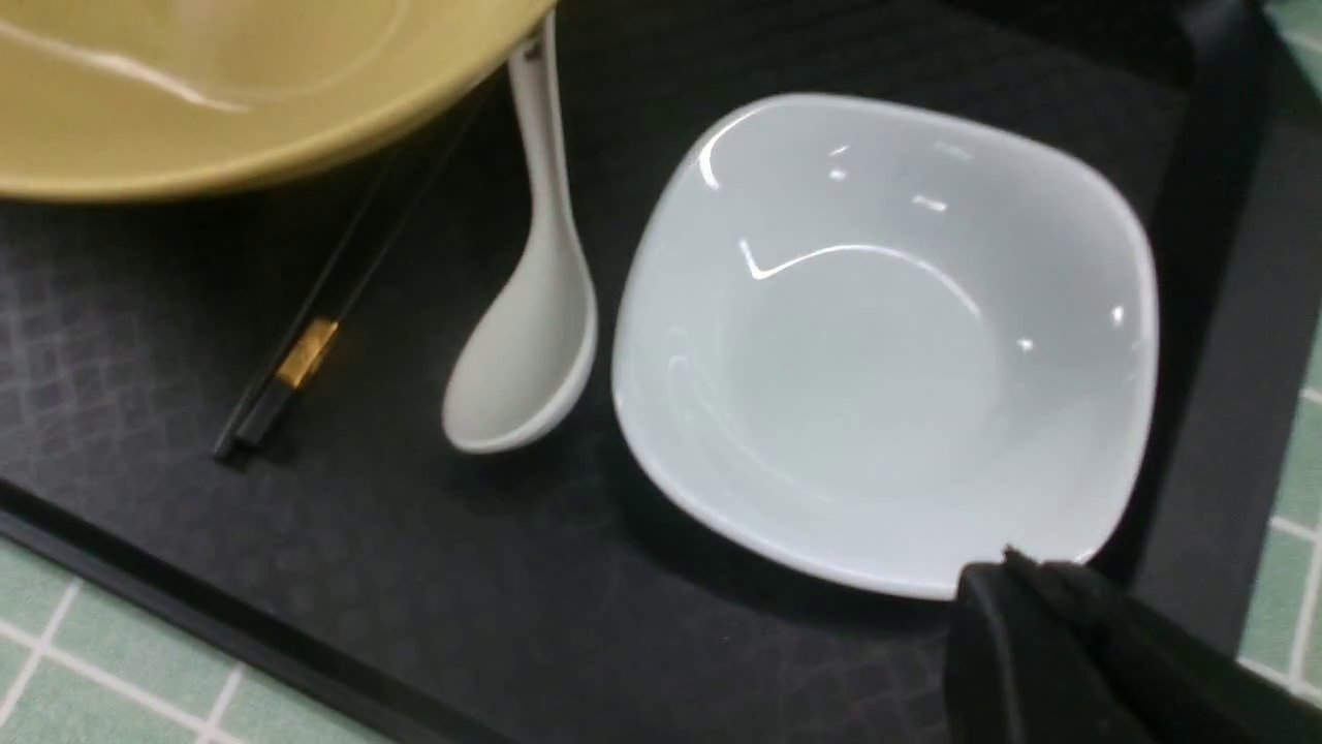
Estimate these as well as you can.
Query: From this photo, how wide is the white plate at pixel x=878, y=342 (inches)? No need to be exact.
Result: 5in
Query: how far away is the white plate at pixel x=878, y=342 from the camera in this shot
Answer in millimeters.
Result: 262mm
